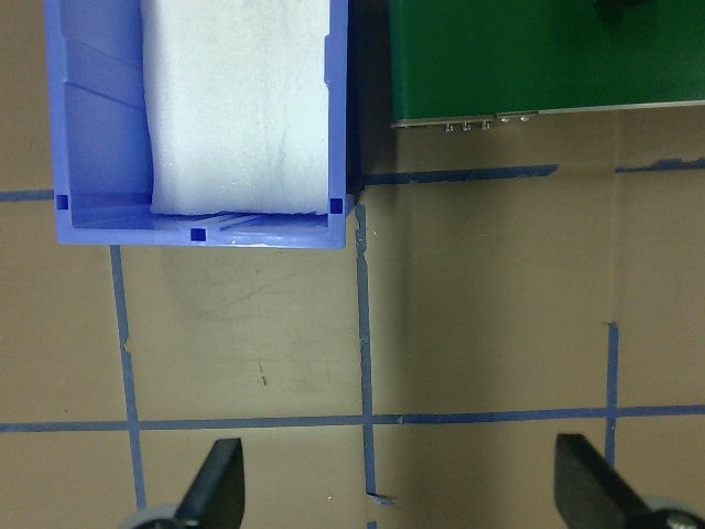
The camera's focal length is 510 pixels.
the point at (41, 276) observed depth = 20 inches.
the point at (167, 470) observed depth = 21 inches.
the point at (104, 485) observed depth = 21 inches.
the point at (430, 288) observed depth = 19 inches.
